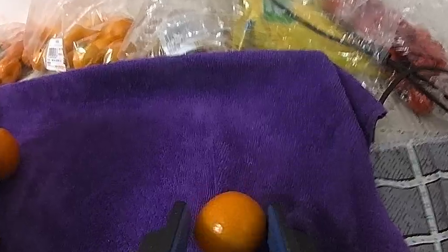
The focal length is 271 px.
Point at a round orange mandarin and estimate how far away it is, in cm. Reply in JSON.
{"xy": [230, 227], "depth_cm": 10.3}
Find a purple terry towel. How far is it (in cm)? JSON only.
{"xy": [179, 124], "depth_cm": 18.9}
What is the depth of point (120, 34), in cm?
24.8
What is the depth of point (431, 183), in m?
0.139
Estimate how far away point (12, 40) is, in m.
0.287
